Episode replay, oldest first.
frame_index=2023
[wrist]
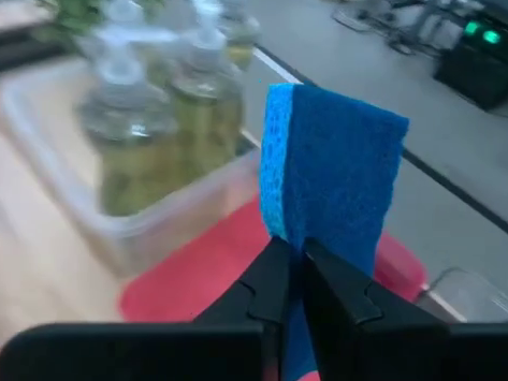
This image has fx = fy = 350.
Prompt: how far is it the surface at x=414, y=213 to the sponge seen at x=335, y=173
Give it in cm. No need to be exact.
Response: 171 centimetres

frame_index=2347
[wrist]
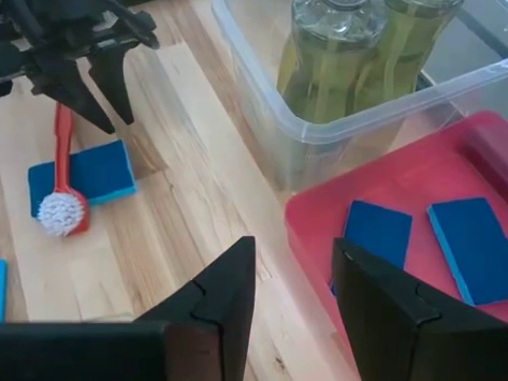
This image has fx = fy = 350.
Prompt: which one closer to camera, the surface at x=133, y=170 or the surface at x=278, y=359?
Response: the surface at x=278, y=359

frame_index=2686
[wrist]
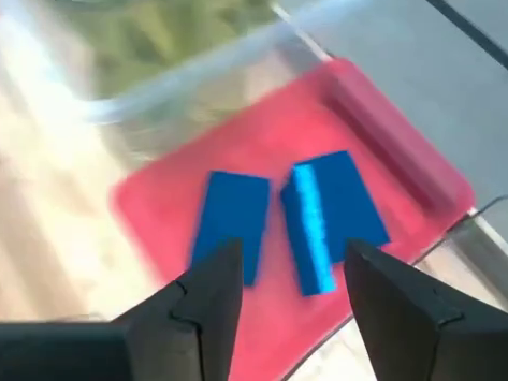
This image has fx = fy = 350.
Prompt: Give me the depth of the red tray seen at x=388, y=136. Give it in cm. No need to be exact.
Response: 35 centimetres

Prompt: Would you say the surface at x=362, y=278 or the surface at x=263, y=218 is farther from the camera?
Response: the surface at x=263, y=218

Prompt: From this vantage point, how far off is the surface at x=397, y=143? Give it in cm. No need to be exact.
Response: 34 centimetres

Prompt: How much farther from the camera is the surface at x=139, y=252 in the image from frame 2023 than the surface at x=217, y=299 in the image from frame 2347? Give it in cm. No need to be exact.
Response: 28 centimetres

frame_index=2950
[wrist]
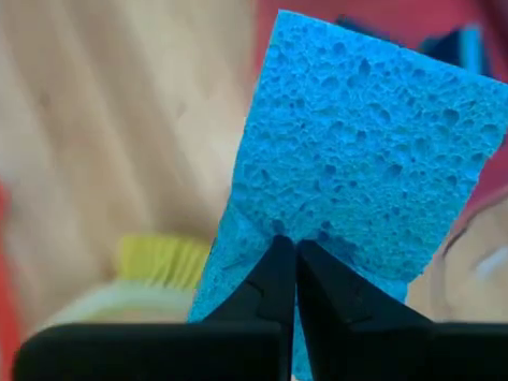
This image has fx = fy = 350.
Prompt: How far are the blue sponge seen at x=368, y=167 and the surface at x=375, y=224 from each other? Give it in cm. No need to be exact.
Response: 2 centimetres

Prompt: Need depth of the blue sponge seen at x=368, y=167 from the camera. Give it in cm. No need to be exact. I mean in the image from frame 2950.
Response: 10 centimetres

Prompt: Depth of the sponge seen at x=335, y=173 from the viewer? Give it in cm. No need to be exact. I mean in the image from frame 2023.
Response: 11 centimetres

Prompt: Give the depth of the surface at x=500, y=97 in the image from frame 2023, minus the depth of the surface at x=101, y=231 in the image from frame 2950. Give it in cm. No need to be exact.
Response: 200 centimetres

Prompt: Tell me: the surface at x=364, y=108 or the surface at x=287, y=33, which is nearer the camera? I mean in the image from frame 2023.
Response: the surface at x=364, y=108

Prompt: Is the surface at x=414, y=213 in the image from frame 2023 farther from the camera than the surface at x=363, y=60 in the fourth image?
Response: yes

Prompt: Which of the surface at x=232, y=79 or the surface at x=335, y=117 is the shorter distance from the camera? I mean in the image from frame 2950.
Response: the surface at x=335, y=117

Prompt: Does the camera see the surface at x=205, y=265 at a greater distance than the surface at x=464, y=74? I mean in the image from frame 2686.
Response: no

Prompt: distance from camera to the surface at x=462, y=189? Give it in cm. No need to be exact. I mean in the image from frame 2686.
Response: 31 centimetres

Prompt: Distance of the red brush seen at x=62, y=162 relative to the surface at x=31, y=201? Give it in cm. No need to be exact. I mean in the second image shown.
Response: 5 centimetres

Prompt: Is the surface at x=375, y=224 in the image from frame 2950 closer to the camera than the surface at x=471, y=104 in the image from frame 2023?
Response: yes

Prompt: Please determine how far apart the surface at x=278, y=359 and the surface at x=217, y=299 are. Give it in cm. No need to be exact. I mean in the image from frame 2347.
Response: 29 centimetres

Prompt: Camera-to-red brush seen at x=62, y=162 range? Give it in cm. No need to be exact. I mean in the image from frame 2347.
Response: 39 centimetres

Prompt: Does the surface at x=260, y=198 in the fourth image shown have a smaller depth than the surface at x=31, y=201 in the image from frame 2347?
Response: yes

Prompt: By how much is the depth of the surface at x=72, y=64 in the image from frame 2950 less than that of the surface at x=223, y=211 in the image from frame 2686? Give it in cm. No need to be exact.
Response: 7 centimetres

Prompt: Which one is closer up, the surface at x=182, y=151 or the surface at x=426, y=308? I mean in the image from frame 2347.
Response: the surface at x=426, y=308

